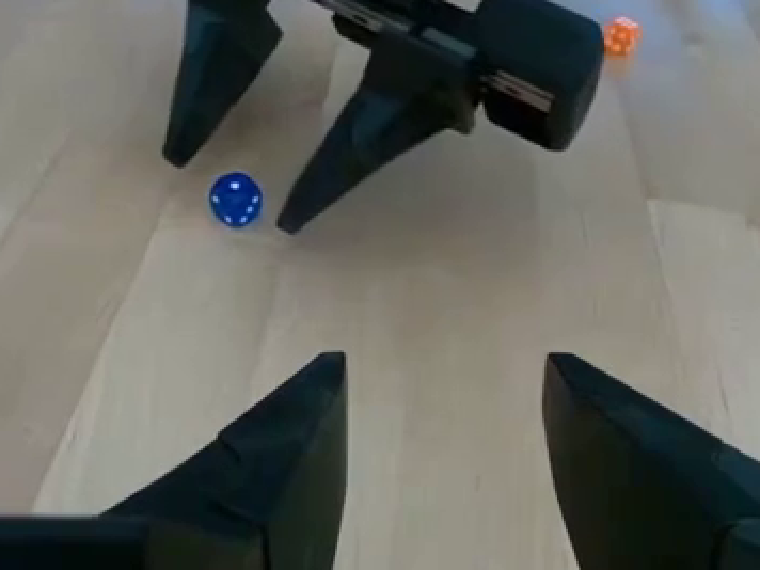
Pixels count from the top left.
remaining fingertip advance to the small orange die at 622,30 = 11.9 in
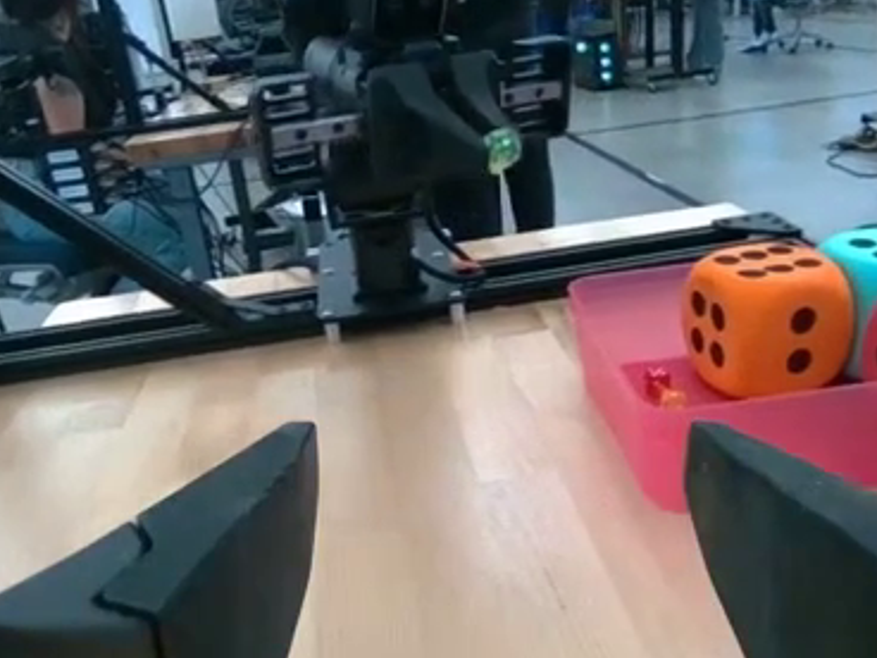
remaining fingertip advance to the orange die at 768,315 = 13.1 in
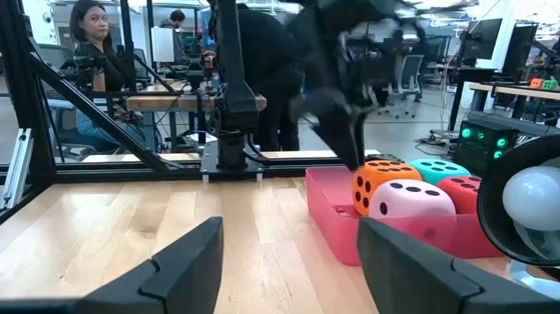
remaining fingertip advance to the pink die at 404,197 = 10.4 in
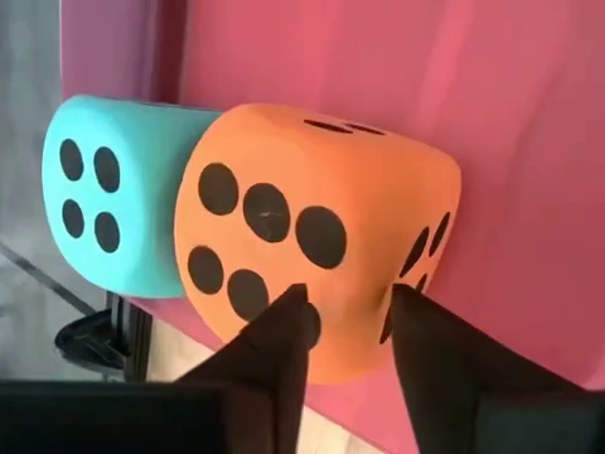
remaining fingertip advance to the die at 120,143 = 2.0 in
